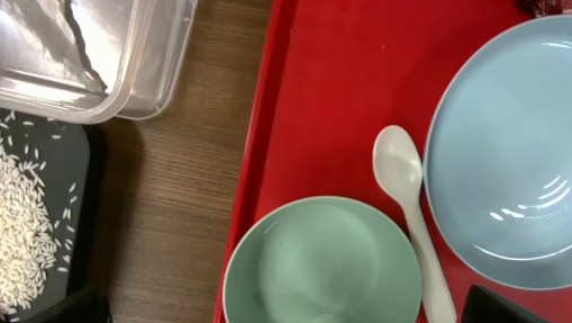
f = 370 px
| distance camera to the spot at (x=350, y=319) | 25.5 cm. |
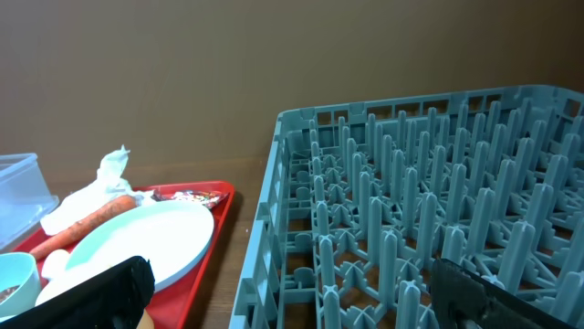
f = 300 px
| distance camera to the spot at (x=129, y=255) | 39.4 cm. |
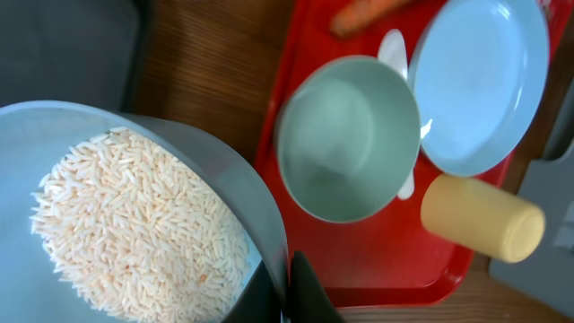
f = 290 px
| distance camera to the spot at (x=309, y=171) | 25.0 cm. |
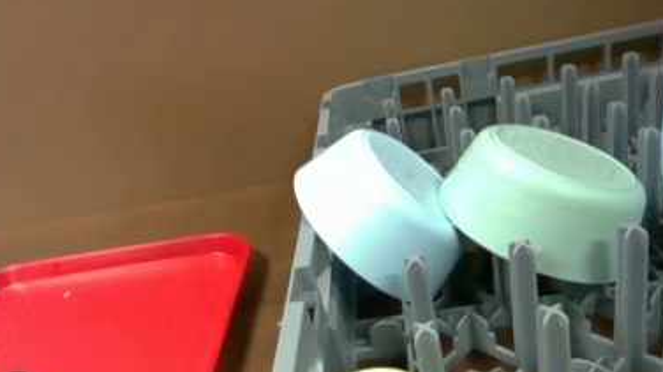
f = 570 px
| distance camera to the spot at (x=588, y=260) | 30.0 cm. |
